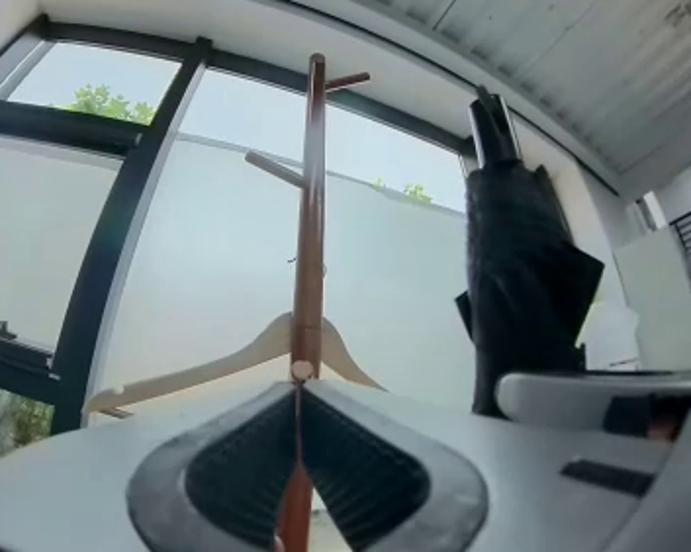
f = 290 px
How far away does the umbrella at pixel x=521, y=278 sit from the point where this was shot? About 0.159 m.
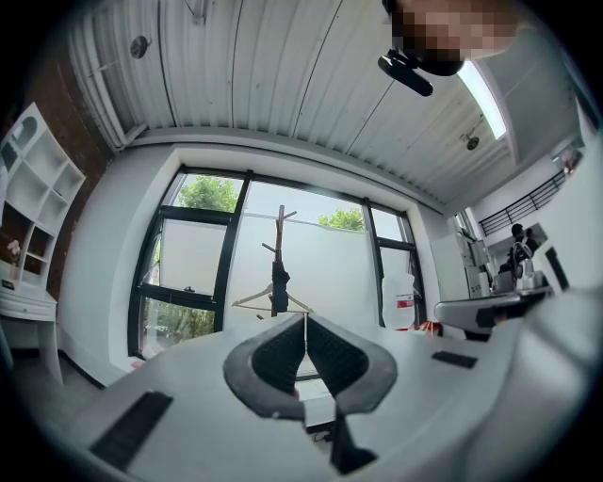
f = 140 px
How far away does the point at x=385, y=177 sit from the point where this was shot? About 1.745 m.
